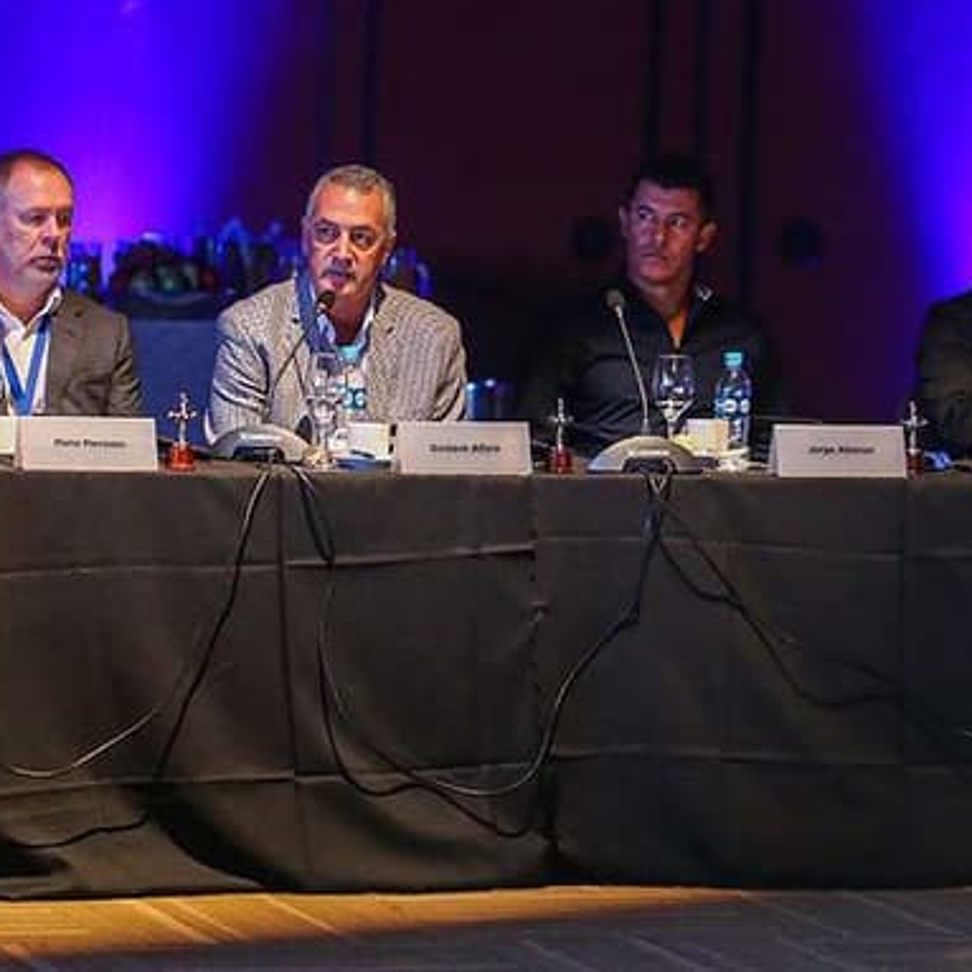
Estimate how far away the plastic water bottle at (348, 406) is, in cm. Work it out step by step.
Opposite edges: (356, 357), (345, 455)
Real size ≈ 16.8 cm
Size in the image = √((356 − 345)² + (455 − 357)²) = 99 px
Focal length ≈ 4800 px
Distance = focal length × real size ÷ size in the image = 4800 × 16.8 ÷ 99 = 814.5 cm
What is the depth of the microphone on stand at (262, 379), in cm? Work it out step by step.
Opposite edges: (294, 278), (294, 461)
Real size ≈ 29.2 cm
Size in the image = 461 − 278 = 183 px
Distance = focal length × real size ÷ size in the image = 4800 × 29.2 ÷ 183 = 765.9 cm
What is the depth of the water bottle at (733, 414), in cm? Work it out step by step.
Opposite edges: (734, 349), (733, 470)
Real size ≈ 20.7 cm
Size in the image = √((734 − 733)² + (470 − 349)²) = 121 px
Distance = focal length × real size ÷ size in the image = 4800 × 20.7 ÷ 121 = 821.2 cm
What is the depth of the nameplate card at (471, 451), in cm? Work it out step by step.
Opposite edges: (393, 449), (530, 449)
Real size ≈ 21.3 cm
Size in the image = 530 − 393 = 137 px
Distance = focal length × real size ÷ size in the image = 4800 × 21.3 ÷ 137 = 746.3 cm
